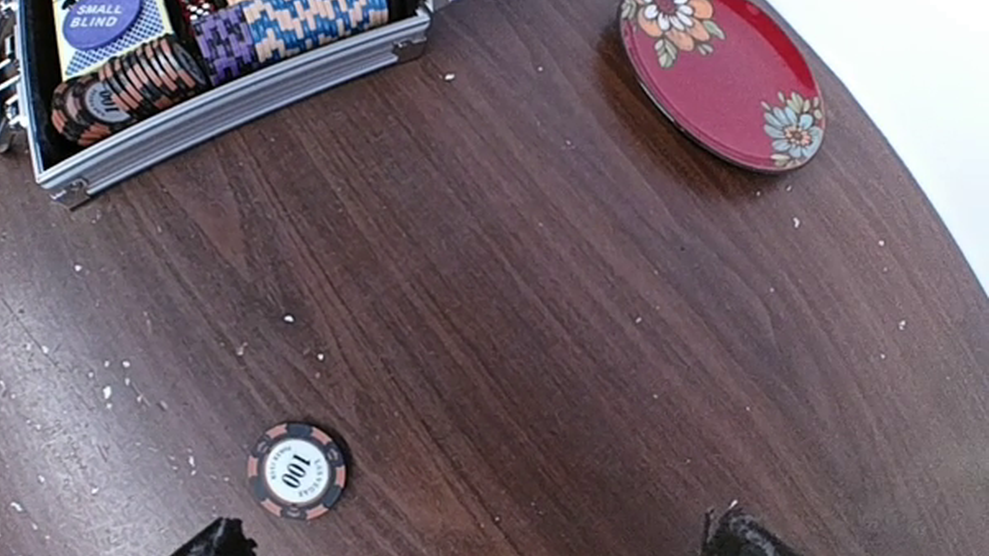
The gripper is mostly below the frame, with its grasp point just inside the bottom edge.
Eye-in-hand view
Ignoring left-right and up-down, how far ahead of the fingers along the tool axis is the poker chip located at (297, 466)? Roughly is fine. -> approximately 9 cm
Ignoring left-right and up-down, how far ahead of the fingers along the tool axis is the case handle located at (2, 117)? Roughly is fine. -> approximately 17 cm
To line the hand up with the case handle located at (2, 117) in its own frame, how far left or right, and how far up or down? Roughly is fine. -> left 25 cm / up 7 cm
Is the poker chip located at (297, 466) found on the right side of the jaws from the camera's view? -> no
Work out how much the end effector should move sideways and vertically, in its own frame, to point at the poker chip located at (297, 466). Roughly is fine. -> left 7 cm / down 7 cm
